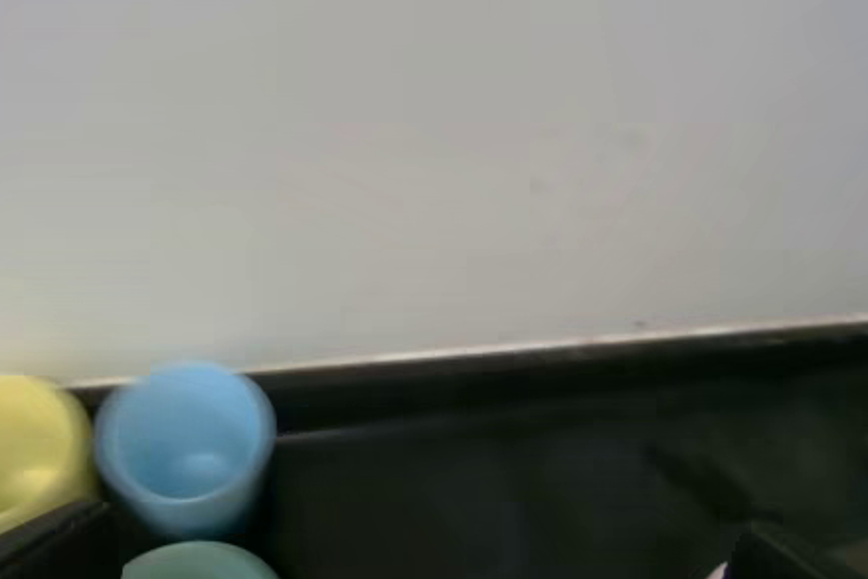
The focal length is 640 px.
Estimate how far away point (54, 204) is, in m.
0.256
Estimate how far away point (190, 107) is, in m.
0.241
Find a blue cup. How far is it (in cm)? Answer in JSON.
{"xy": [182, 449], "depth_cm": 33.4}
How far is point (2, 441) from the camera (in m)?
0.309
